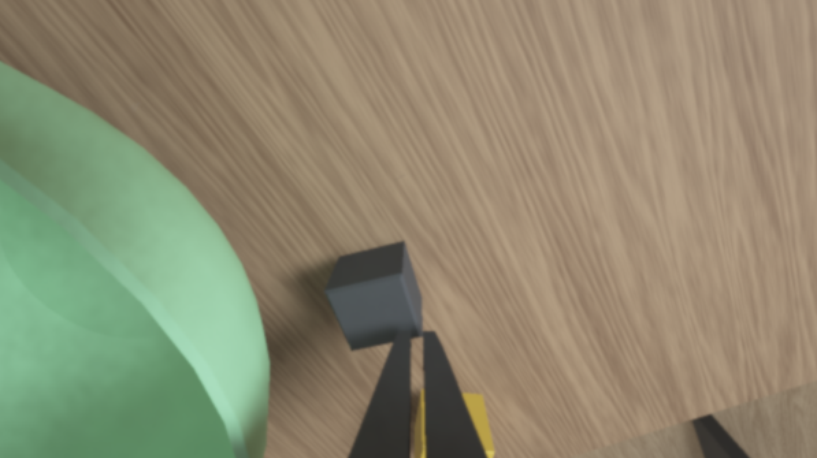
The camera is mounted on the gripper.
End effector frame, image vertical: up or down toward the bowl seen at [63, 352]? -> Down.
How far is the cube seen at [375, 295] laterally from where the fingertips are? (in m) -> Left by 0.014 m.
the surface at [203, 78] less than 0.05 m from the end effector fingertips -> No.
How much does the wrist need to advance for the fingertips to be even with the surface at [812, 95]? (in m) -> 0.034 m.
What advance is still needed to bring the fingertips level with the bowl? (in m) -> 0.021 m.
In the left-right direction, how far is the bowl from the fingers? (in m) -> Left by 0.156 m.
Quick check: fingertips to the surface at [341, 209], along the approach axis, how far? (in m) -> 0.032 m.
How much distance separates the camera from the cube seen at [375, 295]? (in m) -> 0.115 m.
